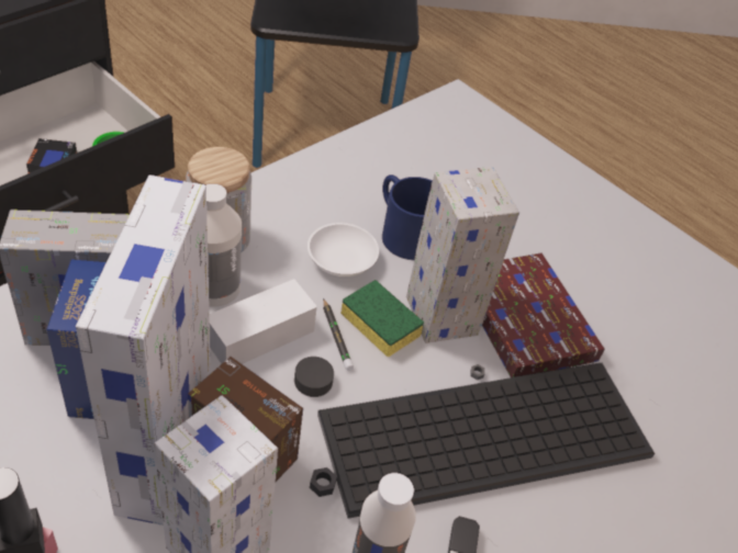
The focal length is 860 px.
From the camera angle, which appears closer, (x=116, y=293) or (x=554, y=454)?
(x=116, y=293)

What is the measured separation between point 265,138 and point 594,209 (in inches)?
59.61

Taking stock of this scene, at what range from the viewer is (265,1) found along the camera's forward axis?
2267 millimetres

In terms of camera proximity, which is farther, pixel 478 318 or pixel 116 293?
pixel 478 318

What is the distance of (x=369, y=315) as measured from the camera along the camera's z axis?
1.041m

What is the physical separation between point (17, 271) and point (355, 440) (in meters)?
0.405

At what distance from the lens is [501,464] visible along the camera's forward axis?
93.3cm

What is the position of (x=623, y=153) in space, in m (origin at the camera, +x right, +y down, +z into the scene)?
(0.807, -0.393, 2.765)

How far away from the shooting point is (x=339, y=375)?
1.009 metres

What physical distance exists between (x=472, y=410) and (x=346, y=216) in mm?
357

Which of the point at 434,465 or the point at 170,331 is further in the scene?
the point at 434,465

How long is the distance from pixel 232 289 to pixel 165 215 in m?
0.328

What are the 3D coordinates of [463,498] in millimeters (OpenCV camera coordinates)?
(101, 237, 918)

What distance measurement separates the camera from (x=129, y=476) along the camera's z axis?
2.594 ft

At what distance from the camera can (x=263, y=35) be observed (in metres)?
2.183

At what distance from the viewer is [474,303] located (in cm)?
102.5

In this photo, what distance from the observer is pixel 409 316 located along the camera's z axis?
1.048 meters

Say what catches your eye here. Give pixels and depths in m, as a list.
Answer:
- block (261,323): 0.988 m
- cap (313,376): 0.980 m
- bottle (387,518): 0.755 m
- box (147,338): 0.649 m
